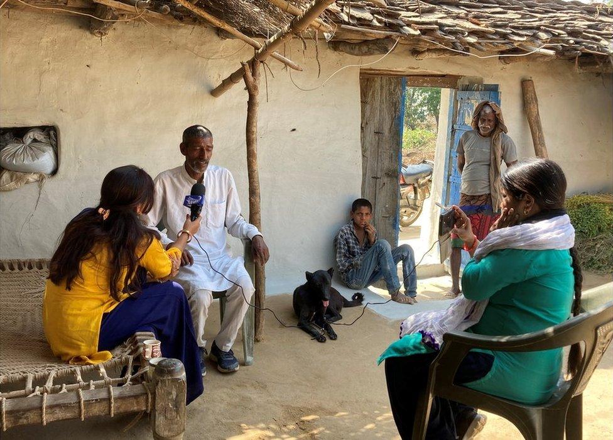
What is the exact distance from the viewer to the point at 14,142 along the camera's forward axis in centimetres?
493

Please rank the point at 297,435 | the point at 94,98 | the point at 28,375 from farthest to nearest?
the point at 94,98 → the point at 297,435 → the point at 28,375

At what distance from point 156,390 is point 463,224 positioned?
1634mm

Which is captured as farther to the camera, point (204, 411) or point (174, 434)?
point (204, 411)

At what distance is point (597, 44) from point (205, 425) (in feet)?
19.5

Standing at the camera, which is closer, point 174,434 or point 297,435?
point 174,434

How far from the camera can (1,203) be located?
15.9 feet

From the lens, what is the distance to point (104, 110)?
199 inches

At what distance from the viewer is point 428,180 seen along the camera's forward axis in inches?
451

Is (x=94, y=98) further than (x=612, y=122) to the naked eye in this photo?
No

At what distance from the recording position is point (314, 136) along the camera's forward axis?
6.00 metres

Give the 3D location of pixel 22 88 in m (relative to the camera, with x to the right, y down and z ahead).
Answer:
(-2.19, -1.01, 4.77)

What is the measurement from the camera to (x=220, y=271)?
4.09m

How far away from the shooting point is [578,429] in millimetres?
2619

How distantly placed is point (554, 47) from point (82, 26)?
4730 mm

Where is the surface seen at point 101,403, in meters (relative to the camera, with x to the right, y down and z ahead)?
(-0.85, 0.76, 2.57)

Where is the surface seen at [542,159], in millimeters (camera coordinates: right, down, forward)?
(994, -255, 2605)

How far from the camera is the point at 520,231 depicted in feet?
7.91

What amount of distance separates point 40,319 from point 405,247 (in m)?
3.54

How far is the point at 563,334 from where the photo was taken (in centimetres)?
225

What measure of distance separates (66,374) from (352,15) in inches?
148

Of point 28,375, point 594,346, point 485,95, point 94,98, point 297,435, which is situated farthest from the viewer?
point 485,95

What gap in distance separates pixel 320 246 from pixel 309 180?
2.20 feet
